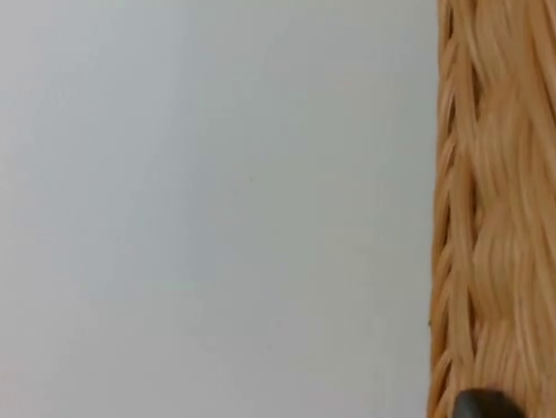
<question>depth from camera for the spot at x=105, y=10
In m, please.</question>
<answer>approx. 0.194 m</answer>
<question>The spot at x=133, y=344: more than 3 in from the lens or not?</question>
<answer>yes</answer>
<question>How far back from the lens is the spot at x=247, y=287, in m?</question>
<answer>approx. 0.189 m</answer>
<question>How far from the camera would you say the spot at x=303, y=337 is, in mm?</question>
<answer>approx. 191 mm</answer>
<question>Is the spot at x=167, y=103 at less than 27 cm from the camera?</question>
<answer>yes</answer>
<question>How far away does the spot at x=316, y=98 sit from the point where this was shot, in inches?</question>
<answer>approx. 8.1 in</answer>
